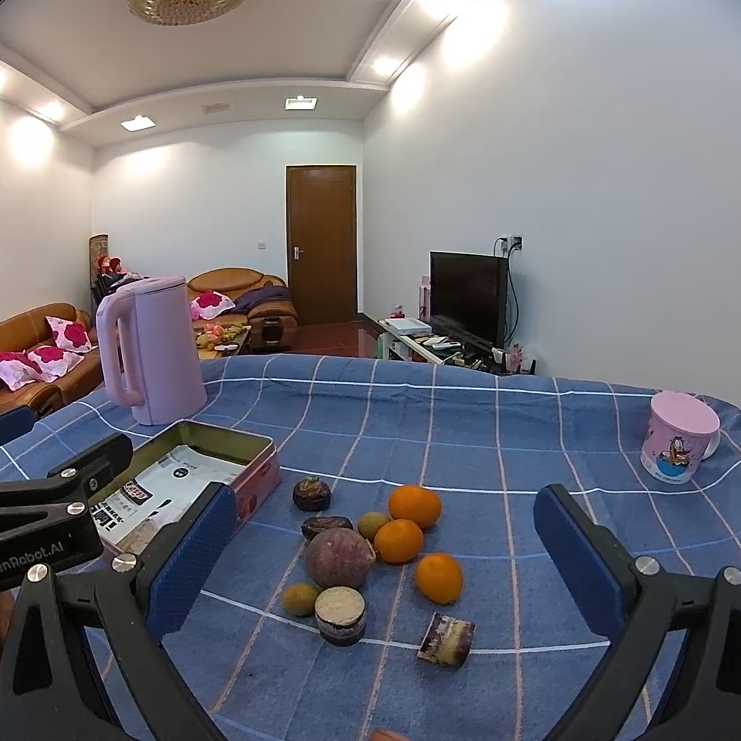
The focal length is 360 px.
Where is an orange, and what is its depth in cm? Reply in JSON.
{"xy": [416, 503], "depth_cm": 29.2}
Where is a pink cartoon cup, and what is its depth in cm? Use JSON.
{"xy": [681, 426], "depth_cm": 30.2}
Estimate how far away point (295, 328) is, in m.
3.362
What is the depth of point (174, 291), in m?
0.456
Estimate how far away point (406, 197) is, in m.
2.873
